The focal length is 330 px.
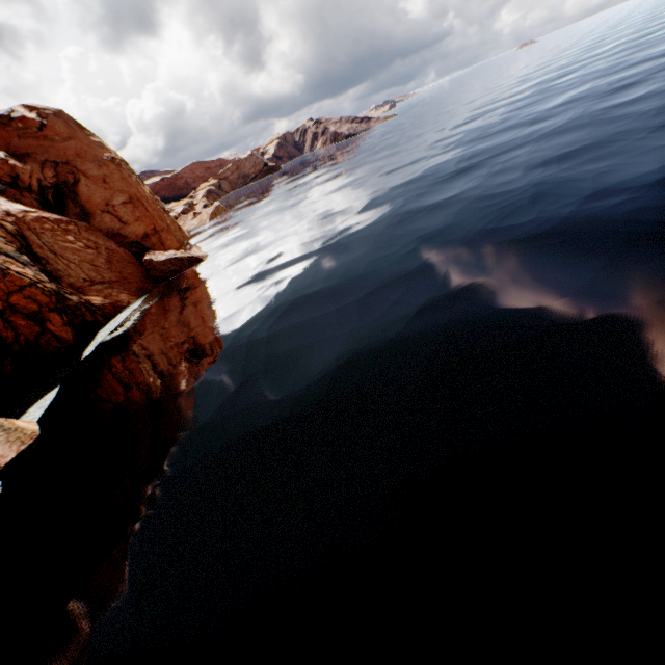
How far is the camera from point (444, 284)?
13875 millimetres

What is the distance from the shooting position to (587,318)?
31.3 feet

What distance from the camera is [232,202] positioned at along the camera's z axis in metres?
76.2

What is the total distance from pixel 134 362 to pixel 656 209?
25252 mm

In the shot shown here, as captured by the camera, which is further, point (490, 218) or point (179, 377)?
point (490, 218)

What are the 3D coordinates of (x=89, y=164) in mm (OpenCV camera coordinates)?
(-27135, -18768, 37188)

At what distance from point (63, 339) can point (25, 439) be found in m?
10.2

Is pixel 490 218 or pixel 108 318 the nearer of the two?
pixel 490 218

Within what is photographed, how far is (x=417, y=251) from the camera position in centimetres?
1748

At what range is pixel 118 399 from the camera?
622 inches

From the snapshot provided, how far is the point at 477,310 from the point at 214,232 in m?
45.1

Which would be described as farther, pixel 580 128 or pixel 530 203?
pixel 580 128

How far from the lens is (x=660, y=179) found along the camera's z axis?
14523mm

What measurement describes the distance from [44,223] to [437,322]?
112 ft

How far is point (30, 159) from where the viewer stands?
106ft

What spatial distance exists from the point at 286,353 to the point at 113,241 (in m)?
29.6

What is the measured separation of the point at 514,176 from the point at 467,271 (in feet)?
40.9

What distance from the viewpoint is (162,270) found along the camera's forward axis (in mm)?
32812

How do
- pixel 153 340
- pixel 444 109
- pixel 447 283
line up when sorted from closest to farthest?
pixel 447 283 < pixel 153 340 < pixel 444 109

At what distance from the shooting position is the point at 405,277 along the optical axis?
51.1 feet

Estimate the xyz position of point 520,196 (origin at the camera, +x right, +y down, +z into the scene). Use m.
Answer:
(10.45, -7.56, 18.53)

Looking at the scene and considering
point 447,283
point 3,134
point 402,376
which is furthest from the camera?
point 3,134

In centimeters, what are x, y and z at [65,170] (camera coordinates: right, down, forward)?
(-2813, -1705, 3509)
